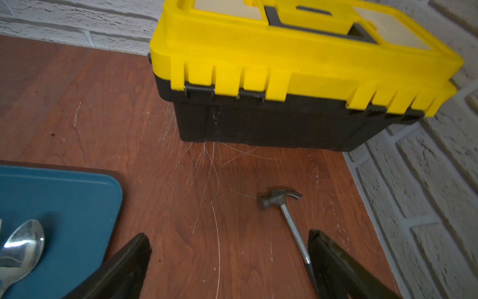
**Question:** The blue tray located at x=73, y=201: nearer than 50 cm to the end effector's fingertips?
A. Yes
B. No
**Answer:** A

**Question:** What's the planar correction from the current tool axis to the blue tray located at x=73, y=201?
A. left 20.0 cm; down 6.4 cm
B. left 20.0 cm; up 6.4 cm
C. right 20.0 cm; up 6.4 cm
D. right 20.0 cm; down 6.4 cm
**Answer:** A

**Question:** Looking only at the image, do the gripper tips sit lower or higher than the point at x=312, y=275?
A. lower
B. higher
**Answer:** B

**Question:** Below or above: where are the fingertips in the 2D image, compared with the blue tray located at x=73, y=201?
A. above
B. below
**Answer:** B

